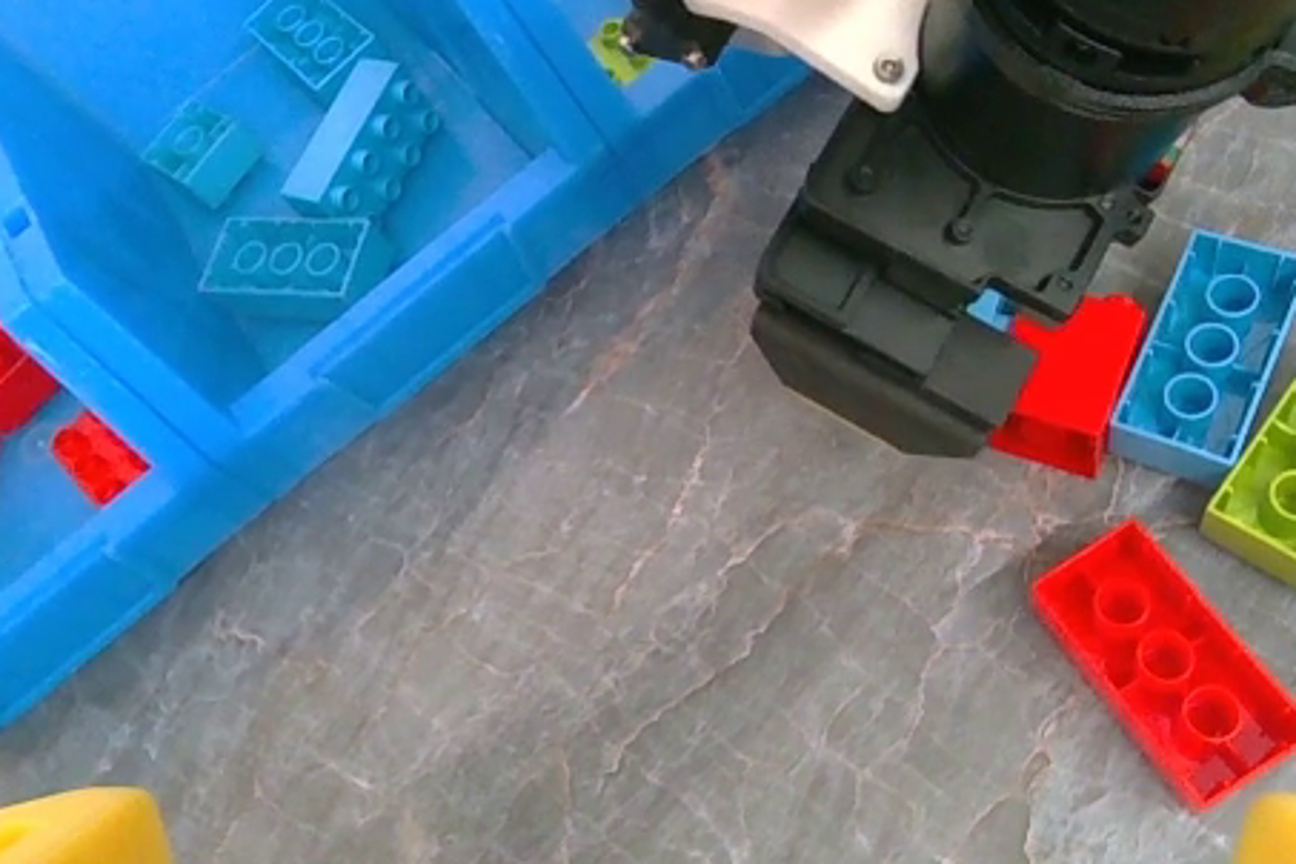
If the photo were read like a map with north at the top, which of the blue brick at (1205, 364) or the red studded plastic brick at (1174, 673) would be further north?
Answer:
the blue brick
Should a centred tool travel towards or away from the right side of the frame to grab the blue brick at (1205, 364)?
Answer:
towards
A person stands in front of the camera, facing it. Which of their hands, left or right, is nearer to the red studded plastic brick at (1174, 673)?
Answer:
left
